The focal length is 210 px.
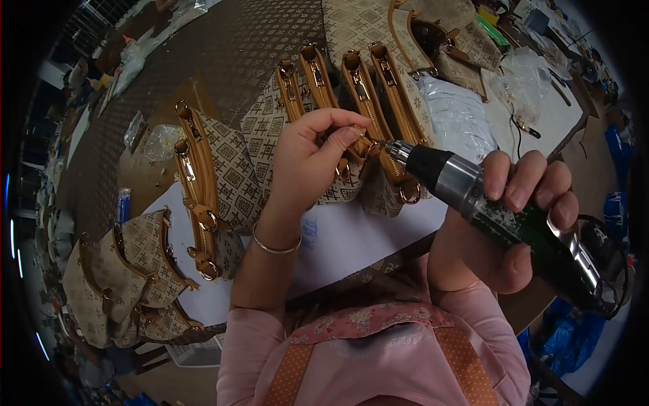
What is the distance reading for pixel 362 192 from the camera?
325 millimetres

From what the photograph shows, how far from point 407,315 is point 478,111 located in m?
0.400

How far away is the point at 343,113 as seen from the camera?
6.91 inches

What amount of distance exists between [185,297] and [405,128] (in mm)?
541

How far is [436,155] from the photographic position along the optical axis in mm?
128

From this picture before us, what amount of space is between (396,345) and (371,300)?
189 mm

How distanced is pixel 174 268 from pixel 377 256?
429 mm

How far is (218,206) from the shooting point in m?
0.222

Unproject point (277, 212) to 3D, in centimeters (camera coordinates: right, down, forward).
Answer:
(-4.8, 0.6, 19.9)

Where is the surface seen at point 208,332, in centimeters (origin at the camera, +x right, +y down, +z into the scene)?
(-27.6, 29.3, 36.0)

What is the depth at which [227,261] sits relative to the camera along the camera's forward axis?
264mm

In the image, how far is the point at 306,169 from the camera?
0.576 ft

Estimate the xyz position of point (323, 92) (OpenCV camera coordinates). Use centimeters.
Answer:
(-0.5, -15.6, 25.5)

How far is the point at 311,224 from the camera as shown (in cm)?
36.1

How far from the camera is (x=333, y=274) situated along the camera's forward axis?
347 mm

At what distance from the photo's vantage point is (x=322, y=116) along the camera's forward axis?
17.4cm

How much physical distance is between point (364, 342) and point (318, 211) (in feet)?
0.740
